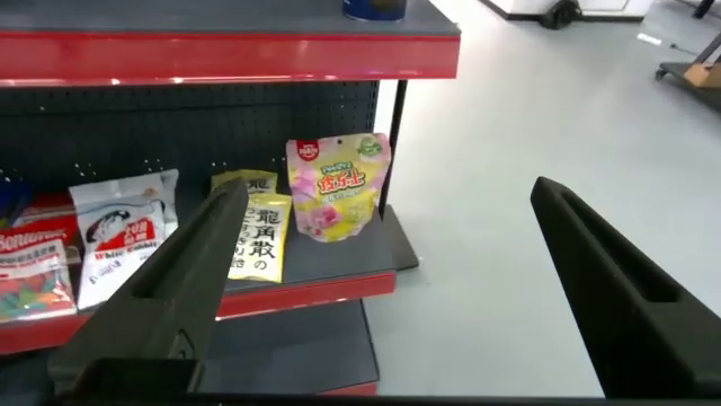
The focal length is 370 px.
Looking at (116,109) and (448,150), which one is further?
(448,150)

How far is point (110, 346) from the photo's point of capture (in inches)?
2.63

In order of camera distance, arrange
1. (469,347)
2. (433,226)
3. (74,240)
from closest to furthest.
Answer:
(74,240), (469,347), (433,226)

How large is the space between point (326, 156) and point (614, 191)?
5.648 ft

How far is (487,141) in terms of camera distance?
186.8cm

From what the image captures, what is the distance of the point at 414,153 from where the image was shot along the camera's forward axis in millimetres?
1740

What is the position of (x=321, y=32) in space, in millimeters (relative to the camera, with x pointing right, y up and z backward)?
(-36, 154, -331)

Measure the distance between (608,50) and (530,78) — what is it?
38.03 inches

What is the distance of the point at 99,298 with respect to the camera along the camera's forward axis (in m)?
0.57

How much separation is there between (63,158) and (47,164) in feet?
0.11

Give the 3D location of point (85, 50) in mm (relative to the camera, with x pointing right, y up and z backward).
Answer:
(-217, 122, -290)

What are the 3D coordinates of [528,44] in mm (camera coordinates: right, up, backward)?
(1184, 1144, -2651)

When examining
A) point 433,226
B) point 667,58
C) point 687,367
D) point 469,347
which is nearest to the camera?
point 687,367

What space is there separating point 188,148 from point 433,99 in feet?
5.09

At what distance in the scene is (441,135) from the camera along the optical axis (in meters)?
1.85

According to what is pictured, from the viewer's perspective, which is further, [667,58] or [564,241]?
[667,58]

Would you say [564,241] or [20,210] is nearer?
[564,241]

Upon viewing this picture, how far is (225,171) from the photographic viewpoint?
79.4 centimetres

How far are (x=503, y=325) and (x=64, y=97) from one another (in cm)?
128.5

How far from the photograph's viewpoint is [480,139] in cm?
186.7

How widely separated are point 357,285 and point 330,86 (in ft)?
1.27

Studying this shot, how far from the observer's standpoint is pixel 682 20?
344.4cm

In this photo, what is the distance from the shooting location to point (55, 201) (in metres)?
0.69
